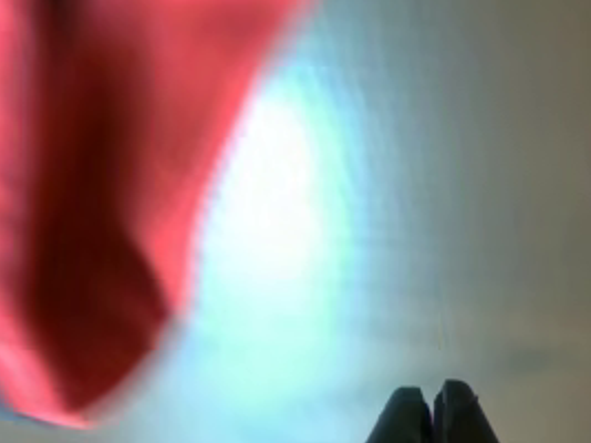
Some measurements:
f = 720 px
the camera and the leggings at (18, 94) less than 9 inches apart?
yes
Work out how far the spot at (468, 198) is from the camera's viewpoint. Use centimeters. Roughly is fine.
18 centimeters
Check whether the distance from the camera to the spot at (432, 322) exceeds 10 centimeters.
yes
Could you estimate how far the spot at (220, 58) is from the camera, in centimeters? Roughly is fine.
16 centimeters
